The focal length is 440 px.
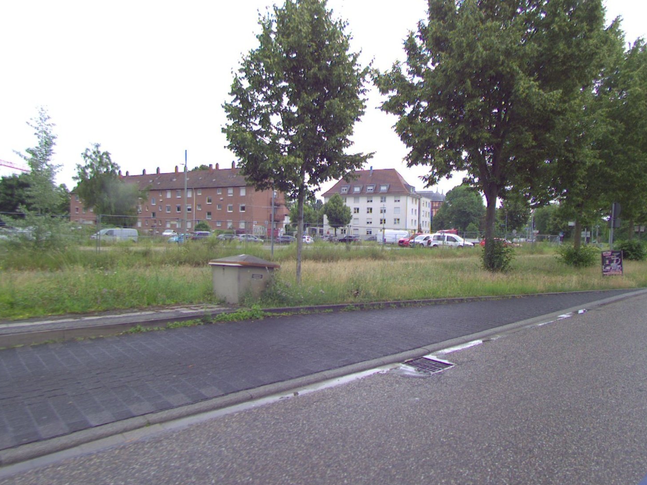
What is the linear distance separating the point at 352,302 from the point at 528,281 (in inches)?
321

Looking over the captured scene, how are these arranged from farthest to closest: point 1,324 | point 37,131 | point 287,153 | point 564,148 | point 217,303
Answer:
point 564,148
point 37,131
point 287,153
point 217,303
point 1,324

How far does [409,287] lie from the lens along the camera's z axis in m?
10.9

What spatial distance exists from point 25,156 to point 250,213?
191 feet

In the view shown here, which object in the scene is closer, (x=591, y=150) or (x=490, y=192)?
(x=490, y=192)

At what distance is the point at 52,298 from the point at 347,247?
66.2 ft

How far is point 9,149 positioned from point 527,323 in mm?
17596

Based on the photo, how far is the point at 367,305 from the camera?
9.06 m

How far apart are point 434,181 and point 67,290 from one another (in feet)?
50.6

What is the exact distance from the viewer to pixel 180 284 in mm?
9272

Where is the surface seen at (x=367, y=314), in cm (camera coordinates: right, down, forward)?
(85, 133, 845)

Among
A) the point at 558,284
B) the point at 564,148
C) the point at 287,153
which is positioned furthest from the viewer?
the point at 564,148

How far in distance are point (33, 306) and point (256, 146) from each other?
17.4 feet

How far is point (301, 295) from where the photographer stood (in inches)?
338

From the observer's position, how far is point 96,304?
7.43 m

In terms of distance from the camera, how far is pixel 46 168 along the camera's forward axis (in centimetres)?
1564

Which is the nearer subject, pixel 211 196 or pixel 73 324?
pixel 73 324

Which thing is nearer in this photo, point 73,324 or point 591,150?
point 73,324

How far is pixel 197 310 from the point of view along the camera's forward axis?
7.39 metres

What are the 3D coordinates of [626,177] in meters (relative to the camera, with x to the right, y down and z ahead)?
(14.71, -3.05, 21.58)

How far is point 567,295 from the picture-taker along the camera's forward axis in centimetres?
1215

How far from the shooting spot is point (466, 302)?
10.3 metres

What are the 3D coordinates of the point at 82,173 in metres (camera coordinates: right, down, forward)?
(-33.55, -9.23, 60.75)
